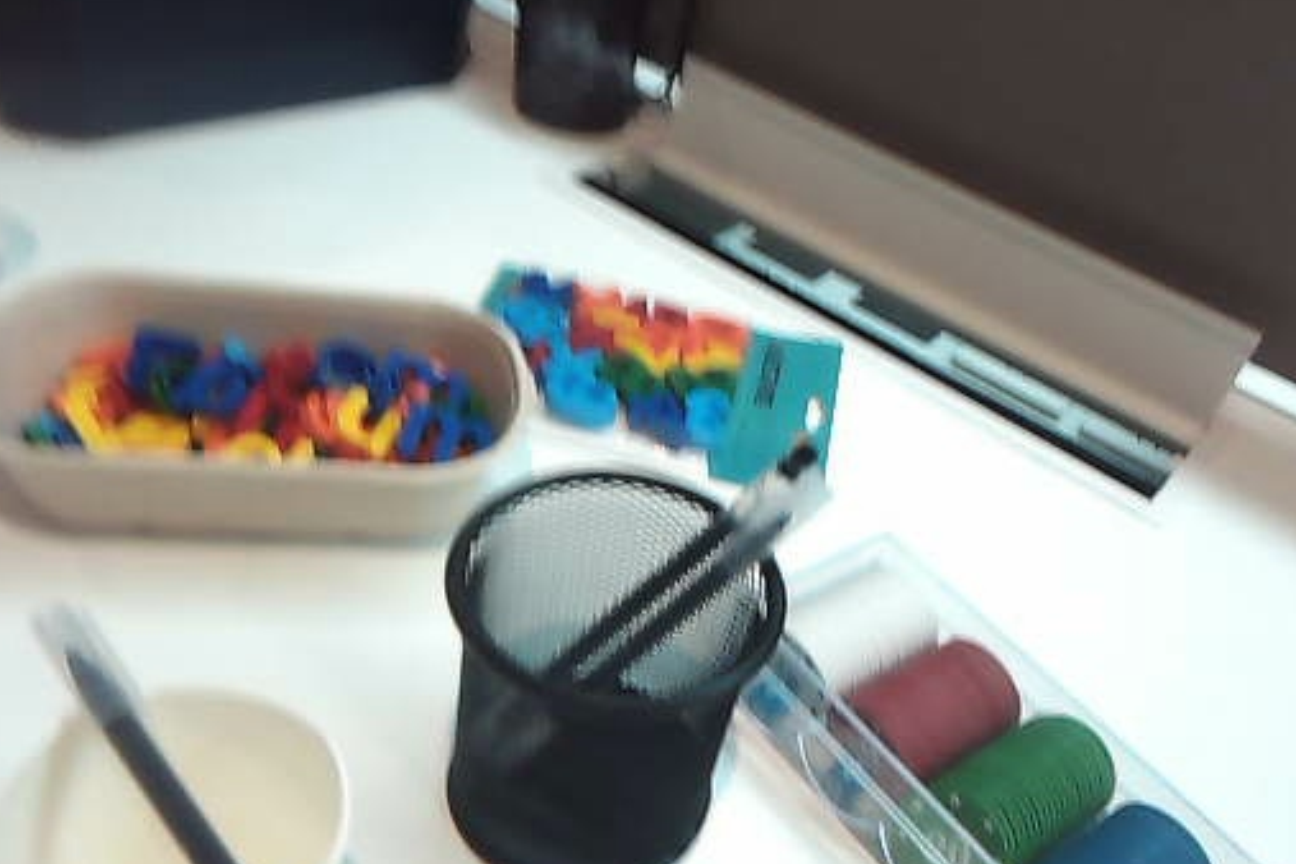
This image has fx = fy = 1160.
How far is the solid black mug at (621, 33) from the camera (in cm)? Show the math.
Physical size ~ 10.1 cm
Endpoints: (519, 29), (687, 37)
Size in the image = sqrt((687 - 519)**2 + (37 - 29)**2) = 168 px
Distance = focal length * physical size / size in the image = 1160 * 10.1 / 168 = 69.7 cm
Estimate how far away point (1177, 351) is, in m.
0.60
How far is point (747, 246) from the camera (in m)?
0.65
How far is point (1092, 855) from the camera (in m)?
0.35
